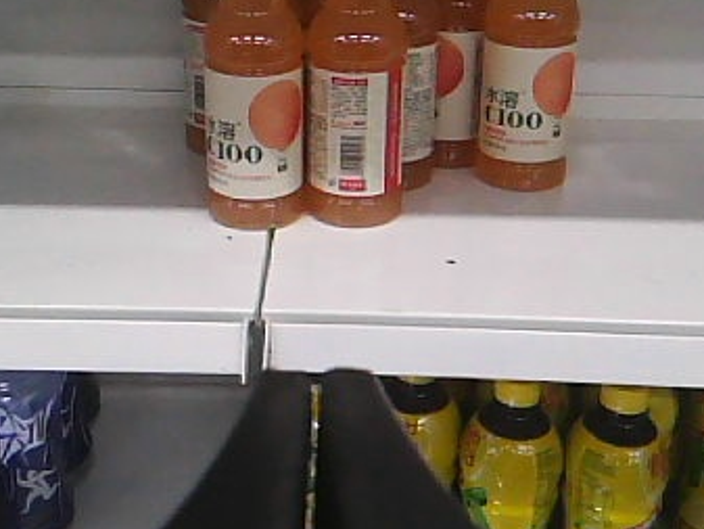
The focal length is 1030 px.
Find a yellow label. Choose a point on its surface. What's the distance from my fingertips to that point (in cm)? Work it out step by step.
Where the fingertips would meet: pixel (314, 445), depth ≈ 12.0 cm
Yellow label: pixel (613, 492), depth ≈ 67.1 cm
Forward = object depth − fingertip depth = 67.1 − 12.0 = 55.1 cm
Right of the fingertips ≈ 19.3 cm
Down from the fingertips ≈ 16.7 cm
Distance = √(forward² + right² + down²) = √(55.1² + 19.3² + 16.7²) = 60.7 cm
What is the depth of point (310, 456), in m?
0.097
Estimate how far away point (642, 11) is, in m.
0.834
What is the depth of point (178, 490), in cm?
87.4
